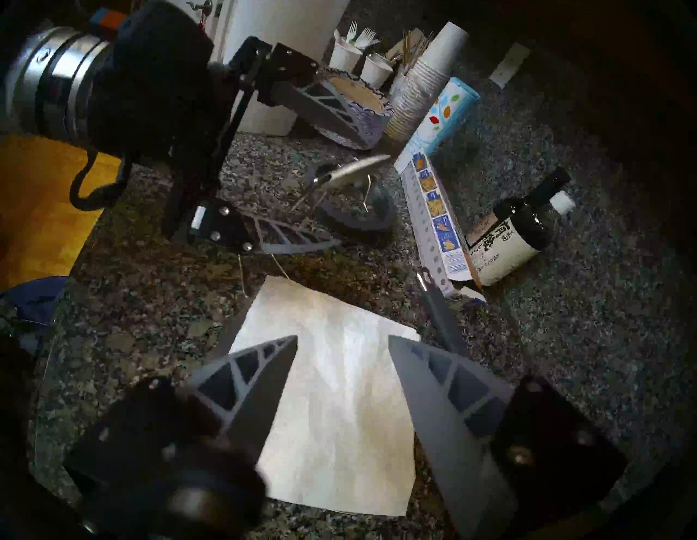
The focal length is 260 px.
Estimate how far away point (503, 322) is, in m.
0.435
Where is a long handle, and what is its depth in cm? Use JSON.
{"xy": [444, 321], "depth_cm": 28.7}
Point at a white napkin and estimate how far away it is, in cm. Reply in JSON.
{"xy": [337, 450], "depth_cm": 19.1}
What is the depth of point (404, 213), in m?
0.496
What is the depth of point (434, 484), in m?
0.240
